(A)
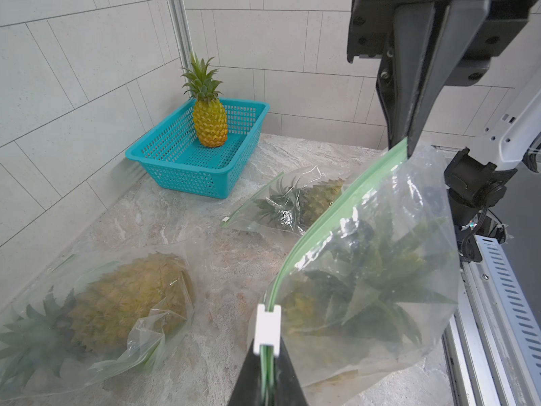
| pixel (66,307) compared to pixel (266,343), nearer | Pixel (266,343) |
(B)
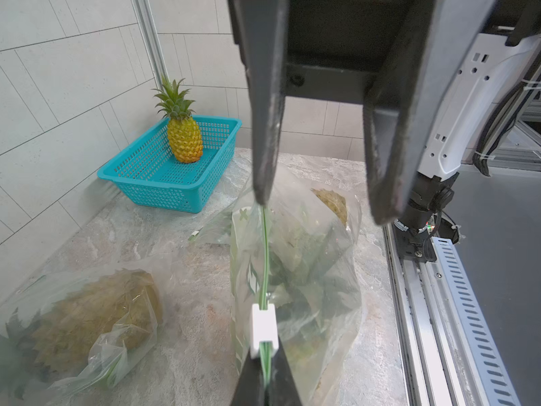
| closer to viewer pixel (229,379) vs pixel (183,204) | Pixel (229,379) |
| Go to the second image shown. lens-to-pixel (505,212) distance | 55 centimetres |
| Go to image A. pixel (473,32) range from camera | 13 centimetres |
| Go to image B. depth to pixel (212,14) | 64 centimetres |
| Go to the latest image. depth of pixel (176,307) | 39 centimetres |
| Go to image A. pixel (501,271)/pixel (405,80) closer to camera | Pixel (405,80) |
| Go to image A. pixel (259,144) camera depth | 73 centimetres |
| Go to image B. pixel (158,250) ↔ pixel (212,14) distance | 61 centimetres |
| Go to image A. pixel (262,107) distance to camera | 69 centimetres |
